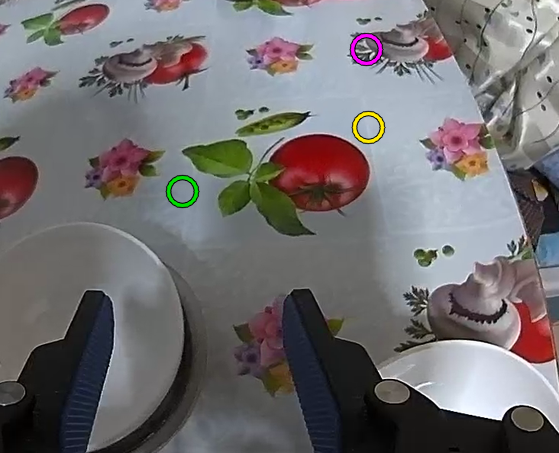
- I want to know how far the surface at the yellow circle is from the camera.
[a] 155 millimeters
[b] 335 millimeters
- [b] 335 millimeters
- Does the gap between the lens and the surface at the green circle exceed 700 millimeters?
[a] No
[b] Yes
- [a] No
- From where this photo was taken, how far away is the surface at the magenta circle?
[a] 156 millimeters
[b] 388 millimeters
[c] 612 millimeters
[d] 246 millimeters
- [b] 388 millimeters
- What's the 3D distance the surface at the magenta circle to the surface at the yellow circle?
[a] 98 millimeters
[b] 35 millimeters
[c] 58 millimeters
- [a] 98 millimeters
